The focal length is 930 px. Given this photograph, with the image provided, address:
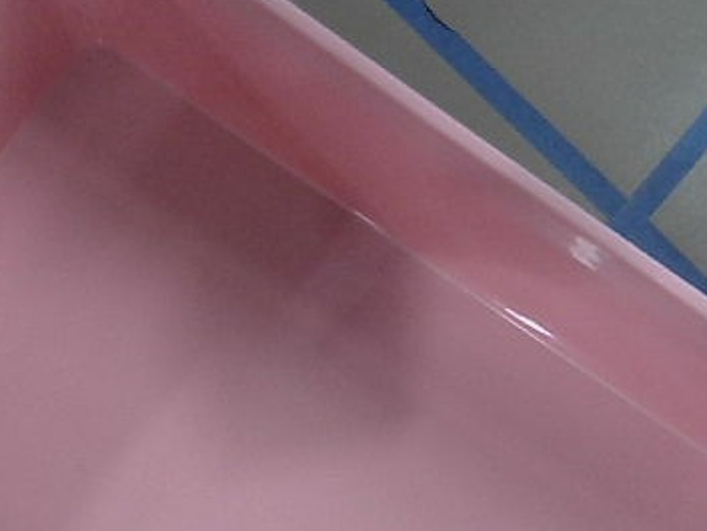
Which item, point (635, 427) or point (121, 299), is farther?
point (635, 427)

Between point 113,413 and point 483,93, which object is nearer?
point 113,413

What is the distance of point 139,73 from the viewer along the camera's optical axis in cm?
29.7

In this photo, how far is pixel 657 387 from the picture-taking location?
29.2cm

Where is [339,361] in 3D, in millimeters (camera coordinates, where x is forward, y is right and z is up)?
(303, -5, -31)

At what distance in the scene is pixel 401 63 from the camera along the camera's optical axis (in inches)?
12.42

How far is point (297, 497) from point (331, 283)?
70mm

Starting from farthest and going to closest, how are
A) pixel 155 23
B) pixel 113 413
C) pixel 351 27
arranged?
pixel 351 27 > pixel 113 413 > pixel 155 23

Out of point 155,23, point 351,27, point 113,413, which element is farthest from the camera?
point 351,27

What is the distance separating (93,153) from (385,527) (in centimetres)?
15.3

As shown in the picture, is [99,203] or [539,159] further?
[539,159]

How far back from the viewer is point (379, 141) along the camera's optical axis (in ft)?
0.788

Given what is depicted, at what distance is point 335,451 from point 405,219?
0.079 meters

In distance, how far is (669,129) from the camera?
0.329m

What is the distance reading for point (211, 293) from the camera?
29.8cm

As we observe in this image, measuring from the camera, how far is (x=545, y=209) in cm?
21.7

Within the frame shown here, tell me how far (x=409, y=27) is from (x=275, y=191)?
73 millimetres

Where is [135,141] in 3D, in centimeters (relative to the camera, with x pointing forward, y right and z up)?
(29.7, -6.9, 3.9)

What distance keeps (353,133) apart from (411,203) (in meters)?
0.034

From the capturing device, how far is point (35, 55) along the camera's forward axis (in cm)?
27.2

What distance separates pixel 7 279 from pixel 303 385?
0.099 m

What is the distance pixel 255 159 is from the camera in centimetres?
30.3

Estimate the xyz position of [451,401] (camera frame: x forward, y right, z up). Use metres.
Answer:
(0.308, 0.033, -0.045)
